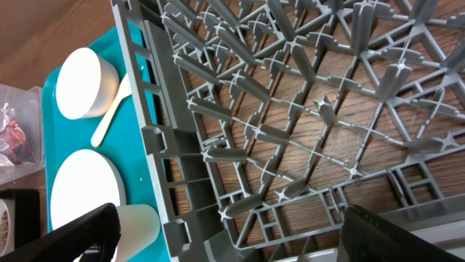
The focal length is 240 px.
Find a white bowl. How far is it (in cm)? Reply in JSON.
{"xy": [88, 82], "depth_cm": 37.4}
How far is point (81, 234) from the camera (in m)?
0.072
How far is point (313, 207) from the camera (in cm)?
24.9
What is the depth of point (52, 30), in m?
0.542
